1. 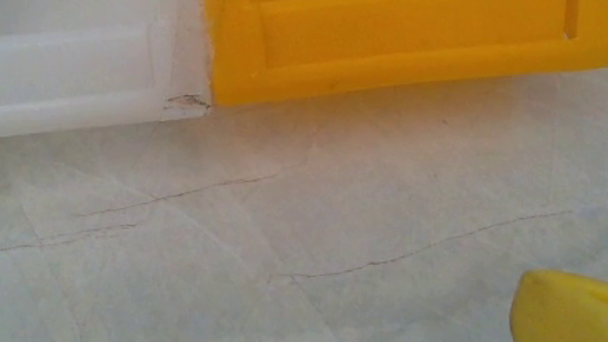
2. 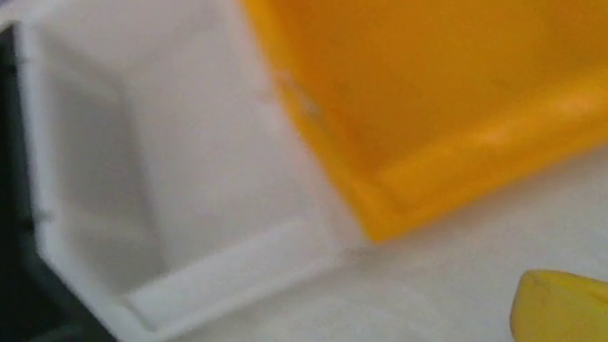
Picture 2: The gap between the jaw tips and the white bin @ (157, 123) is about twenty-four centimetres.
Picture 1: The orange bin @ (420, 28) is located ten centimetres from the end effector's fingertips.
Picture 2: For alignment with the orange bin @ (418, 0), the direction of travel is right.
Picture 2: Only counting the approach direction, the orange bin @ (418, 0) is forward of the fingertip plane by twenty centimetres.
